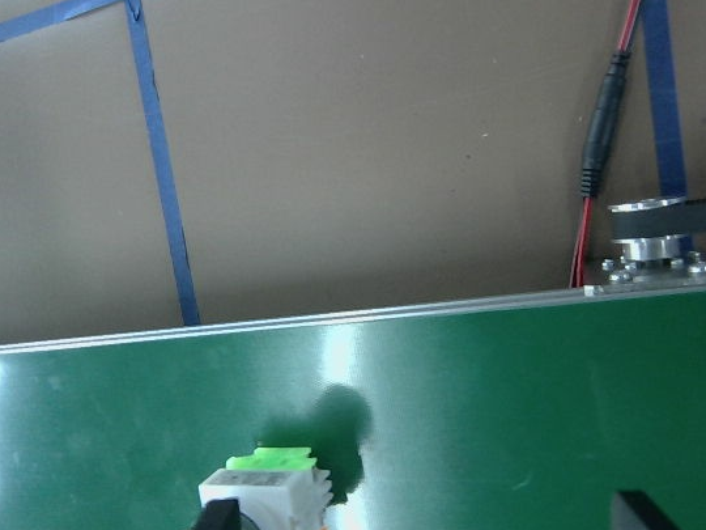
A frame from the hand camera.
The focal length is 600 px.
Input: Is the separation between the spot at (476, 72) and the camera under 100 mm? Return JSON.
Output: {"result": false}
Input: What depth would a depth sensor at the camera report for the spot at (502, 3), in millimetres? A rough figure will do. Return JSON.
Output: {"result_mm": 261}
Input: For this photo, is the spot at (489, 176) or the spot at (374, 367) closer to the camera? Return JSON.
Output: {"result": "spot at (374, 367)"}
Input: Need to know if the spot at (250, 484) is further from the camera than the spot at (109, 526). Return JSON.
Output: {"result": false}
